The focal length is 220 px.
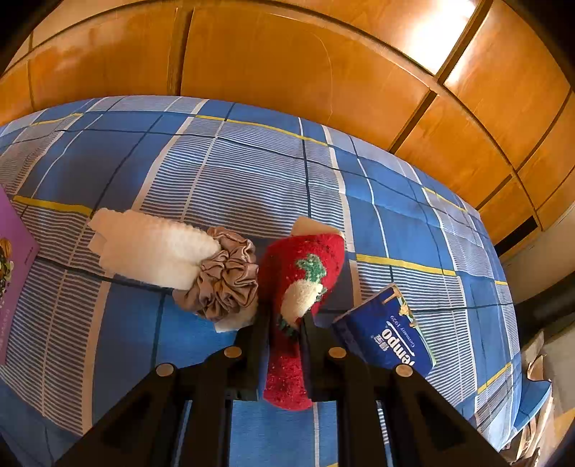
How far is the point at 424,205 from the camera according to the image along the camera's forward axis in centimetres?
26.2

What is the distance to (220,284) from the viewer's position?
0.325ft

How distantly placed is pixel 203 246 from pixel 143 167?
119 mm

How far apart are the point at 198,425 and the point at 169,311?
8.0 cm

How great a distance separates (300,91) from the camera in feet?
0.851

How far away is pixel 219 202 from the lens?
0.156m

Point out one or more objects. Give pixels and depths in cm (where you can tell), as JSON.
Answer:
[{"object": "purple booklet", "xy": [11, 266]}, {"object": "beige scrunchie", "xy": [226, 280], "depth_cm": 9.9}, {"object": "red fuzzy sock", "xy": [298, 284], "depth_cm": 10.5}, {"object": "white cloth", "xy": [151, 248], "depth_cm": 8.3}, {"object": "blue Tempo tissue pack", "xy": [388, 331], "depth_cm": 11.6}]

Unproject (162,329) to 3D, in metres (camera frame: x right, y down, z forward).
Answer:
(-0.066, 0.044, 0.103)

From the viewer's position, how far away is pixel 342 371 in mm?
66

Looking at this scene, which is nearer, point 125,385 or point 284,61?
point 125,385

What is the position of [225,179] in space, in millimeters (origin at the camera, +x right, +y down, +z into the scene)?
(-46, -58, 170)

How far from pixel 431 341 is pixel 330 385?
0.150 metres

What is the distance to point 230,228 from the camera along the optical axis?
0.149 m

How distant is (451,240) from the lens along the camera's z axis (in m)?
0.245

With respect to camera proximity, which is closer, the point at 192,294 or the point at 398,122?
the point at 192,294

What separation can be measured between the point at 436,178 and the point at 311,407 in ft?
1.575

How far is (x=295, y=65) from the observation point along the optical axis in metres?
0.223

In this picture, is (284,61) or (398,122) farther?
(398,122)
